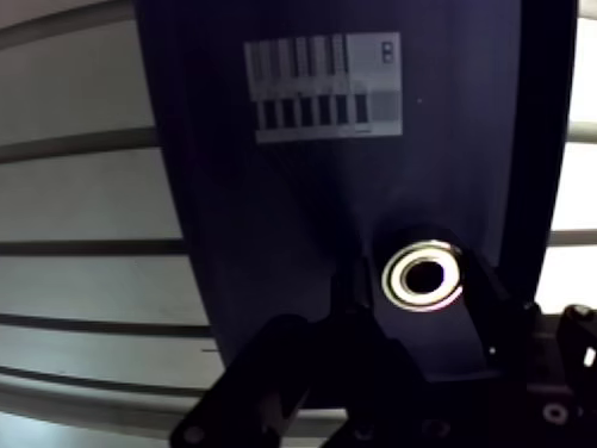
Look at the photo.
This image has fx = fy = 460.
**Tell me which of the white paper label and the dark housing is more distant from the lens.**
I'd go with the dark housing.

**what is distance of the slotted table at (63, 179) to the camera
Give it in centimeters.**
16.8 cm.

**Depth of the bearing from the viewer, in centimeters?**
Its depth is about 17.9 cm.

